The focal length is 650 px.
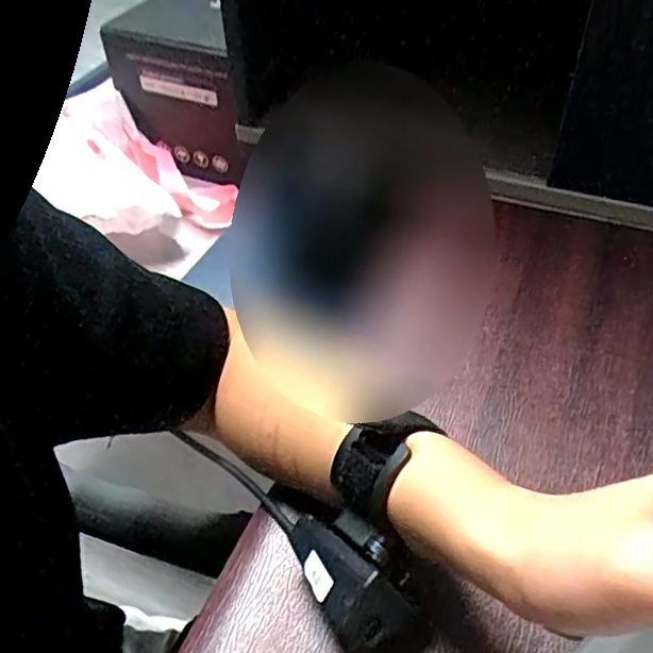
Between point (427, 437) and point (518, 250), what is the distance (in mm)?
377

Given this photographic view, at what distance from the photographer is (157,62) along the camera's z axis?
74.4cm

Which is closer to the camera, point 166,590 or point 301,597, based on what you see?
point 301,597

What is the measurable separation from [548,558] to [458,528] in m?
0.043

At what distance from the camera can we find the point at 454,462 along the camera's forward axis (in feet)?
0.887

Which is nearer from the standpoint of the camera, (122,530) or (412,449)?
(412,449)

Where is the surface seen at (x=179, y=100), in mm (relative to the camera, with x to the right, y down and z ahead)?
(-171, -263, 756)

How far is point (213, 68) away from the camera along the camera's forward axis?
28.13 inches

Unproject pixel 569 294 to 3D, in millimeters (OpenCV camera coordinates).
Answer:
(238, -32, 636)

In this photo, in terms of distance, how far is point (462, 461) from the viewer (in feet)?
0.884

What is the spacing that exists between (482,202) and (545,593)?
0.437 meters

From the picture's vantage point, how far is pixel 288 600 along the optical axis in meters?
0.328

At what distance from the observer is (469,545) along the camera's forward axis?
0.236 metres

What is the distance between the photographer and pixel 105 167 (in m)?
0.732

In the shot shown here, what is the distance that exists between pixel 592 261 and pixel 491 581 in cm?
42.0

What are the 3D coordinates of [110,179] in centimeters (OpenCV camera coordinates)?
(-24.3, -16.5, 72.9)

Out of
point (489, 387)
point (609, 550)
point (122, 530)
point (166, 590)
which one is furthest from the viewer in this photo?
point (166, 590)

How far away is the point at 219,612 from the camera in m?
0.327

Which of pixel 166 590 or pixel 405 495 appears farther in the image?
pixel 166 590

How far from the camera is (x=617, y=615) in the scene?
184 mm

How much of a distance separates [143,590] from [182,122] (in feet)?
1.719

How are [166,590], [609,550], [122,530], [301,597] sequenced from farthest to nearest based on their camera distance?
[166,590] > [122,530] > [301,597] > [609,550]

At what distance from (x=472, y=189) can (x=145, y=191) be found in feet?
1.144
